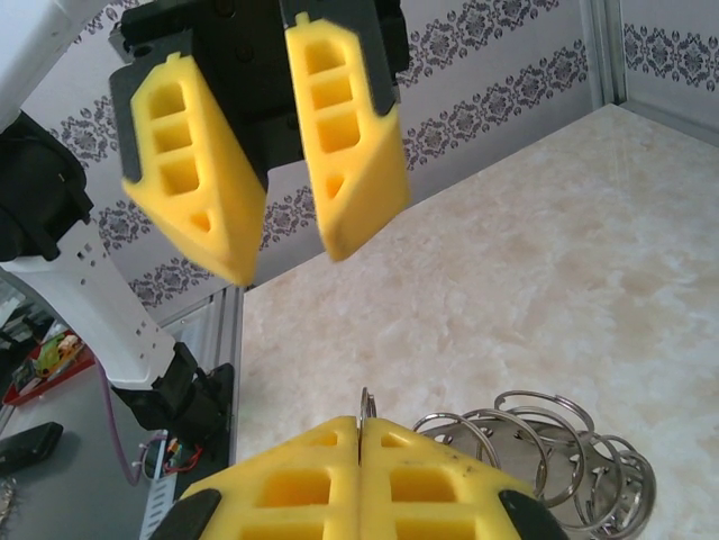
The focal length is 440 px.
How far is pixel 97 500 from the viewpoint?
0.592 m

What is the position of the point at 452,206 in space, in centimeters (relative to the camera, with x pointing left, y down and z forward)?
(-14.8, -11.0, 71.1)

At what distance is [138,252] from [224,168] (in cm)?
74.0

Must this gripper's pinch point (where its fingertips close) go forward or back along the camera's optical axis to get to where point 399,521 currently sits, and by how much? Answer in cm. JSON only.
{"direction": "back", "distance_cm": 3.6}

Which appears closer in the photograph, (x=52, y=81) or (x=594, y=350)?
(x=594, y=350)

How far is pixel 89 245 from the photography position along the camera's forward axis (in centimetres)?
38.6

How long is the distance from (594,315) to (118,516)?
62.0 cm

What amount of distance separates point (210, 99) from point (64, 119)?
0.660 meters

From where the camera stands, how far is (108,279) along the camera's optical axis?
1.345ft

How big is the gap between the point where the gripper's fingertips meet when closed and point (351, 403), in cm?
44.3

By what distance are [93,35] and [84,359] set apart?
0.611 m

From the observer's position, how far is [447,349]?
514 mm

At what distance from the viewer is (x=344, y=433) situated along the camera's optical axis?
0.269 ft

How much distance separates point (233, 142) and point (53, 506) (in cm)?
72.4

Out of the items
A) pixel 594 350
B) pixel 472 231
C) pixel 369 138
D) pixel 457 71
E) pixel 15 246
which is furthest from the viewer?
pixel 457 71

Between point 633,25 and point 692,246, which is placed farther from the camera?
point 633,25

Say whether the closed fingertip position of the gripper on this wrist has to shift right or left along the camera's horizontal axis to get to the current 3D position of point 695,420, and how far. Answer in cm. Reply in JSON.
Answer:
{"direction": "right", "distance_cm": 27.1}

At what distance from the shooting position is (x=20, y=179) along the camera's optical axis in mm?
323

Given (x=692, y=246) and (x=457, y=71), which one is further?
(x=457, y=71)

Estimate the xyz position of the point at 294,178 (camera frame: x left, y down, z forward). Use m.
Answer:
(0.110, -0.163, 0.750)

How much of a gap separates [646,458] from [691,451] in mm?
32

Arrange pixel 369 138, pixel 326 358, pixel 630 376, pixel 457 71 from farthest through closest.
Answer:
pixel 457 71 > pixel 326 358 > pixel 630 376 > pixel 369 138

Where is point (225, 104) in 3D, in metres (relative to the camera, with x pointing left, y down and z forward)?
(0.045, -0.056, 0.146)

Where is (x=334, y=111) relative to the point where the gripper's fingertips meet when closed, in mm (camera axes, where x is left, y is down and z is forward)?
(7, -77, 21)

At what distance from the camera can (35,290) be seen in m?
0.386

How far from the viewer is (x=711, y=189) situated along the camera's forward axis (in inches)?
19.96

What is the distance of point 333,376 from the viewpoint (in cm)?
56.3
